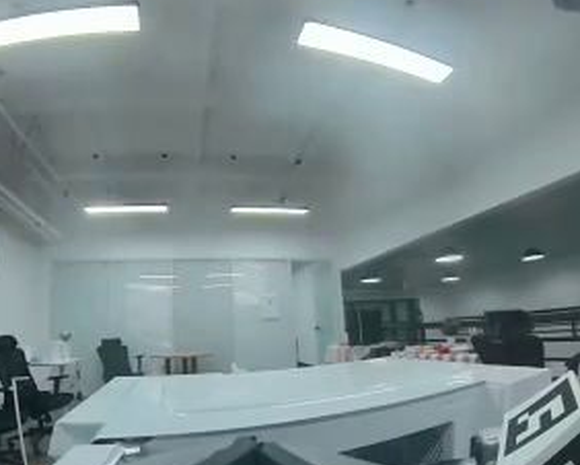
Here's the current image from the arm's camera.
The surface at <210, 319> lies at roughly 5.44 m from the camera.
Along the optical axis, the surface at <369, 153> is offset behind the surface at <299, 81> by 1.56 m.
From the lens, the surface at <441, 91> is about 3.66 m away.
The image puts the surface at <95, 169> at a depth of 4.75 m.
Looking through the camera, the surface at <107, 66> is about 2.98 m away.
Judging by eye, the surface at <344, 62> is 3.43 m from the camera.
